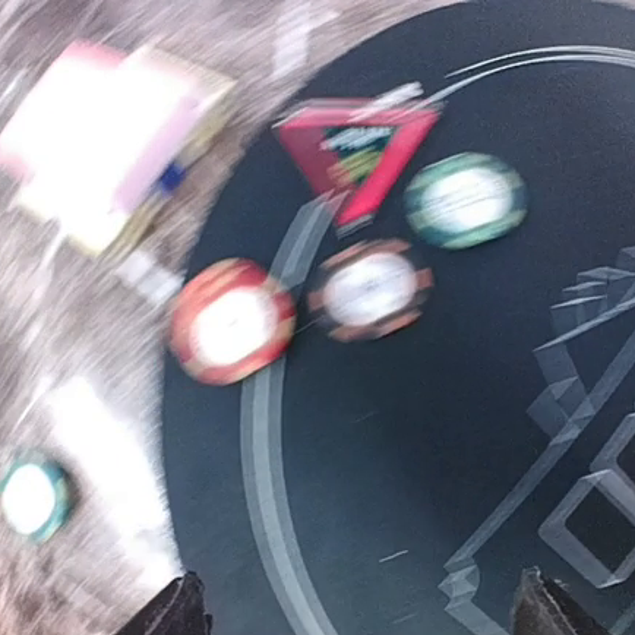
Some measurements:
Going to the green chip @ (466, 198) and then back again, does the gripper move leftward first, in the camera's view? No
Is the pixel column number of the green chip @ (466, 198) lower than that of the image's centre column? No
